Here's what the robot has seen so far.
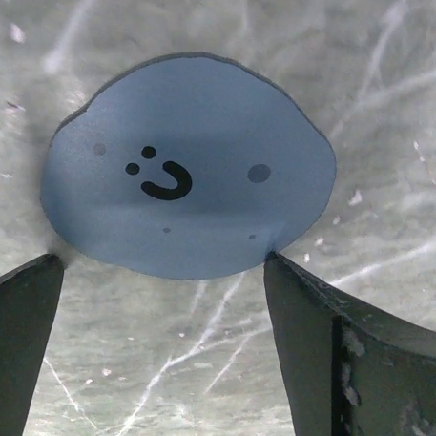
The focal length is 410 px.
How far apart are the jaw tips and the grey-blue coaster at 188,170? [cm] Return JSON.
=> {"result_cm": 4.0}
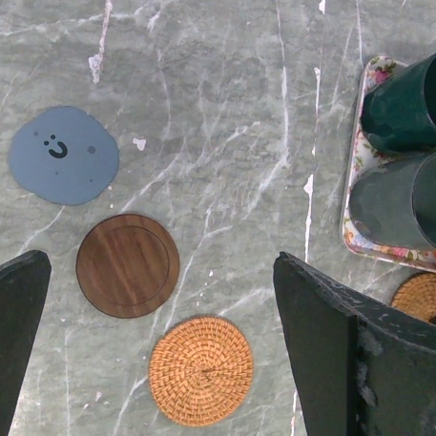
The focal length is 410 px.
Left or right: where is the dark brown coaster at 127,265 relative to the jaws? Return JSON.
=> {"result": "left"}
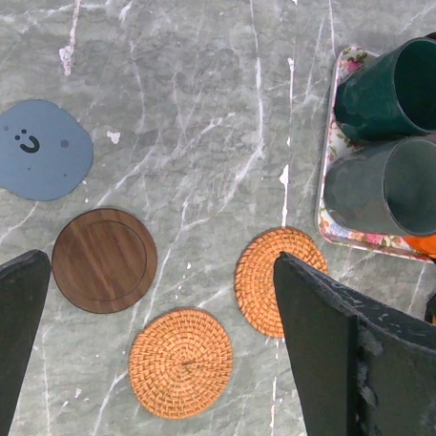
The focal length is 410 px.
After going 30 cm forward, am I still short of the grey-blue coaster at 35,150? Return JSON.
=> {"result": false}
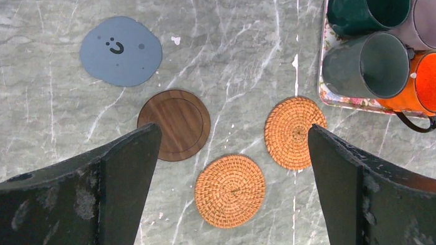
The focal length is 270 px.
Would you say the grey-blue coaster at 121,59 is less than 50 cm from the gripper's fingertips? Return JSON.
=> {"result": true}
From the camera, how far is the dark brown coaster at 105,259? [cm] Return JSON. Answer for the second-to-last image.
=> {"result_cm": 35.4}
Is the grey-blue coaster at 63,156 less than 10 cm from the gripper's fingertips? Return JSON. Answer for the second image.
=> {"result": false}
